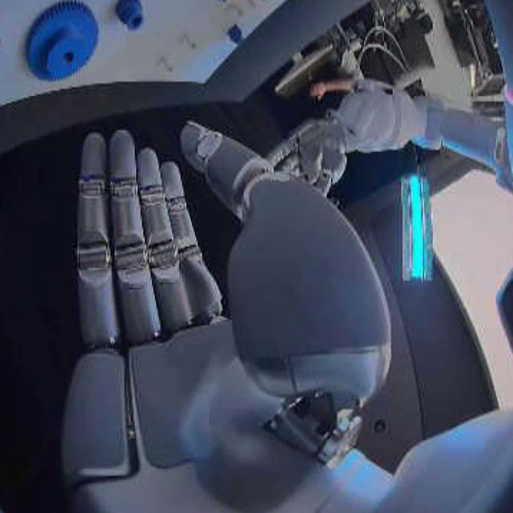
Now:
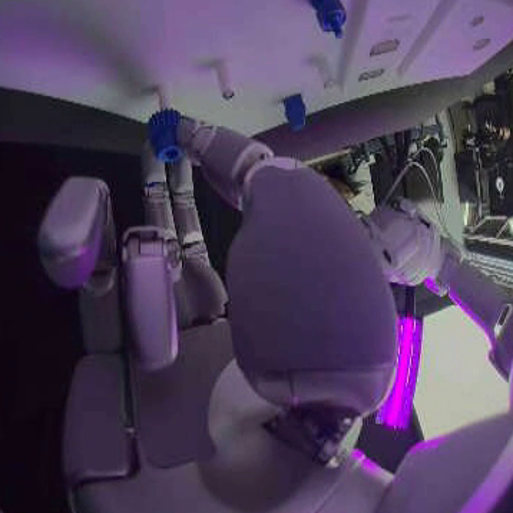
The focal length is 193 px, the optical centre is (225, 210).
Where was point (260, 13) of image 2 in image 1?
[192, 9]
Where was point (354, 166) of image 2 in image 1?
[339, 59]
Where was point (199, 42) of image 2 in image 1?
[172, 32]
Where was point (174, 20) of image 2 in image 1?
[160, 31]
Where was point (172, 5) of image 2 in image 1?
[159, 26]
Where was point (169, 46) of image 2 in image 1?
[161, 40]
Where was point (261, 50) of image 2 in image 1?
[201, 20]
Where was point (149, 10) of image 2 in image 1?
[151, 32]
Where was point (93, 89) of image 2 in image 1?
[131, 73]
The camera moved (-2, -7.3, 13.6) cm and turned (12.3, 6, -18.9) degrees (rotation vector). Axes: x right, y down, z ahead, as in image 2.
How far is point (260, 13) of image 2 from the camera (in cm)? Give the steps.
Match in image 1: (192, 9)
Lens distortion: too large to triangulate
Depth ≈ 7.8 cm
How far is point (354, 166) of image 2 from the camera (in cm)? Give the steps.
Match in image 1: (339, 59)
Lens distortion: too large to triangulate
Depth ≈ 131.6 cm
